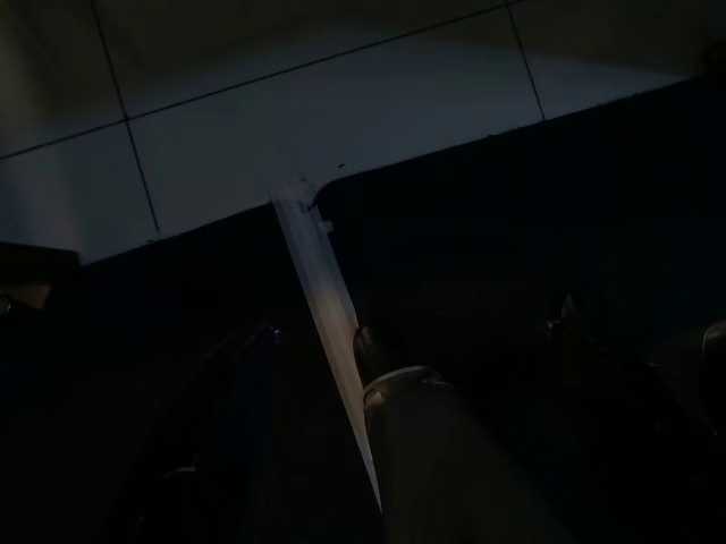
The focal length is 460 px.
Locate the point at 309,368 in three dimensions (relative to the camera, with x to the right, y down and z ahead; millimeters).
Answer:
(-85, 129, 637)

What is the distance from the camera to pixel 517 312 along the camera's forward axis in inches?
25.18

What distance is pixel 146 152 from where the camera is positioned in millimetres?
650

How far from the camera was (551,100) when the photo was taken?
2.153 feet

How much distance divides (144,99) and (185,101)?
5.9 cm

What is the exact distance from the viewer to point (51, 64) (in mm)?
650

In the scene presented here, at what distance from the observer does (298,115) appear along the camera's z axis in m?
0.652

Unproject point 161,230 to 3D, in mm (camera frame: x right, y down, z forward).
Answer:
(-297, -66, 644)

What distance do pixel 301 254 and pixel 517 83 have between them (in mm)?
400

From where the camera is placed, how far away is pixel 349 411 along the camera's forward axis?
0.637 meters

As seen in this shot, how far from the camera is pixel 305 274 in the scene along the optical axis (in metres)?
0.639

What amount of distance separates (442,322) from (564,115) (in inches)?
13.74

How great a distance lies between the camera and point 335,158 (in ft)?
2.122

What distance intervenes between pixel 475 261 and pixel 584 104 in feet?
0.926

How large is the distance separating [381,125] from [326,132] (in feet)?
0.263

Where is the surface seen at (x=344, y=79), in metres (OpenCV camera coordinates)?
(-0.038, -0.286, 0.656)

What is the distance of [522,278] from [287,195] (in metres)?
0.351

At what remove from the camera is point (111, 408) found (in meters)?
0.630
